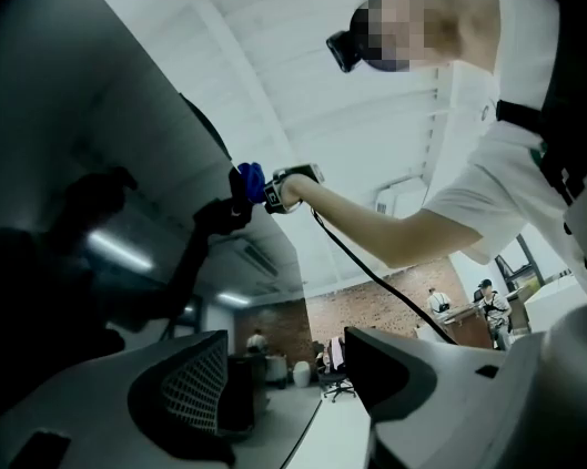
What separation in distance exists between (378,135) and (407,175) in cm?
89.5

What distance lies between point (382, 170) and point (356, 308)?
3.763m

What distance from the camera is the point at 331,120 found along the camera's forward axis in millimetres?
1476

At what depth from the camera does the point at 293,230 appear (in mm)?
2839

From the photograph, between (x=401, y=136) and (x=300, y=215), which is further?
(x=300, y=215)

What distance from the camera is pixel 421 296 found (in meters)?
3.742

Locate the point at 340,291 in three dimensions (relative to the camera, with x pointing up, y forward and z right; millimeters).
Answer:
(-1715, 4836, 1427)

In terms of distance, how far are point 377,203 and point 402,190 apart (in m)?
0.405

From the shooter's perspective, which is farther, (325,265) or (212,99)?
(325,265)

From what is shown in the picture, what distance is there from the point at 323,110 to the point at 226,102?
2.830 ft

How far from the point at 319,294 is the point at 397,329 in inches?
96.81

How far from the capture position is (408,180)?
215.4 centimetres

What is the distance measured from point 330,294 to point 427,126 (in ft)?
15.202

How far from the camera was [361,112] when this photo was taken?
4.680 feet

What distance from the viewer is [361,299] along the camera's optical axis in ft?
14.468

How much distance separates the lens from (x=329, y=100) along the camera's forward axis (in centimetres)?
131.3

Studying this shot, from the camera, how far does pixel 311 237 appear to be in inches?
122.06

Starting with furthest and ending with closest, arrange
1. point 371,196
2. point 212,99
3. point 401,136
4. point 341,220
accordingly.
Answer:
point 371,196, point 401,136, point 212,99, point 341,220

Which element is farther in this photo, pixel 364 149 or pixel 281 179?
pixel 364 149

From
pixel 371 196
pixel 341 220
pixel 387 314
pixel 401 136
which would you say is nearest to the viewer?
pixel 341 220

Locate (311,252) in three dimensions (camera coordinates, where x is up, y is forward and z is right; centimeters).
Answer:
(-37.6, 353.4, 37.8)

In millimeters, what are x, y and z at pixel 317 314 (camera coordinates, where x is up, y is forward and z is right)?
(-2371, 4631, 734)

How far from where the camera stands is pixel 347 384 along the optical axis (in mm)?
2455
